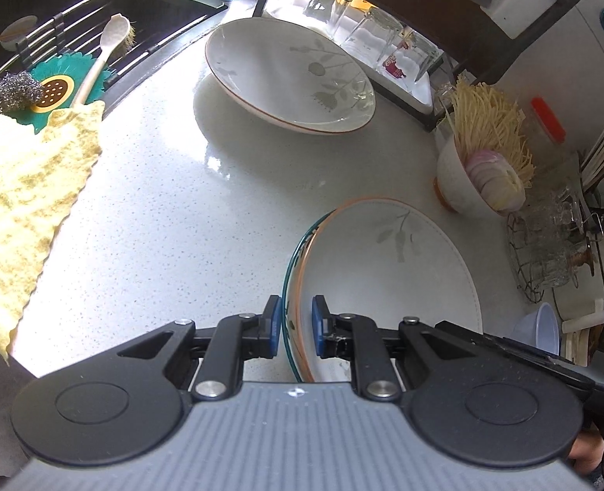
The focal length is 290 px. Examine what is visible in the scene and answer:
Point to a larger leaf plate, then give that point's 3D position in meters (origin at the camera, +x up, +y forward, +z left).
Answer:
[290,75], at (0.188, 0.286, 0.012)

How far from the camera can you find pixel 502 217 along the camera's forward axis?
0.268 meters

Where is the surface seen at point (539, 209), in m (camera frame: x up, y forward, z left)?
(0.048, 0.317, -0.347)

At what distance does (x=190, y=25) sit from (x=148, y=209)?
0.275m

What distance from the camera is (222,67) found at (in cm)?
23.3

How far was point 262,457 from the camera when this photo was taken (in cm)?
4.1

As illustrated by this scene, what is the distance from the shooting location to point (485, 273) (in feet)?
1.065

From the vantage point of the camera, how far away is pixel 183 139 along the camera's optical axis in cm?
21.1

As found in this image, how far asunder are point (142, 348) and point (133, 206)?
0.136 meters

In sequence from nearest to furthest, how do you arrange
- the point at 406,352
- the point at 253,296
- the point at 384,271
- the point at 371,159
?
the point at 406,352
the point at 253,296
the point at 384,271
the point at 371,159

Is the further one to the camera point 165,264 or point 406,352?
point 165,264

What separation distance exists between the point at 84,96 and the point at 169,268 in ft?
0.854

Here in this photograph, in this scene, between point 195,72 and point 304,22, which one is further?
point 304,22

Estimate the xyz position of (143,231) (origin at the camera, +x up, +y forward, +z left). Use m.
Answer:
(0.009, 0.176, 0.107)

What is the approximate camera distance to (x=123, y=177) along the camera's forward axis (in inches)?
7.09

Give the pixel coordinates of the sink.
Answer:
[65,41]

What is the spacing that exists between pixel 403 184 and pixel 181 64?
0.269 m

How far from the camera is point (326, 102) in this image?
286 mm

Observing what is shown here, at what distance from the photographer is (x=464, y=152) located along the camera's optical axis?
0.875ft
